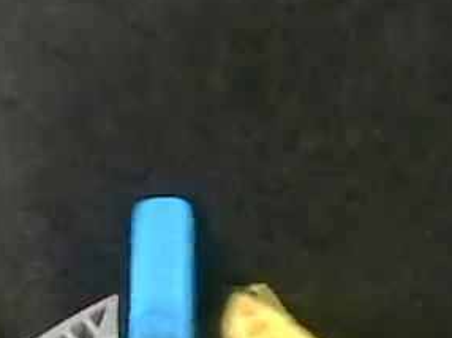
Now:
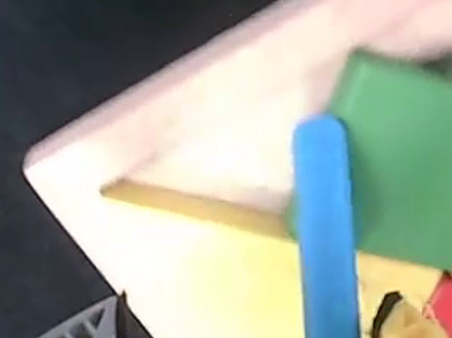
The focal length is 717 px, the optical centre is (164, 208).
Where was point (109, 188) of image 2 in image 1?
out of view
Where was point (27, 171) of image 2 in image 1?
out of view
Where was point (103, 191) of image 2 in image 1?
out of view
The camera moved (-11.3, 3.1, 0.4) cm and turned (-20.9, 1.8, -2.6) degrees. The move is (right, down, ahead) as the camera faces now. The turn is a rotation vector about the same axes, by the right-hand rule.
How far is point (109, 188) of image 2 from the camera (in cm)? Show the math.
Same point in image 1: out of view, so can't triangulate
Depth ≈ 13.5 cm
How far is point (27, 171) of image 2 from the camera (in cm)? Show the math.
Same point in image 1: out of view, so can't triangulate
Depth ≈ 13.1 cm
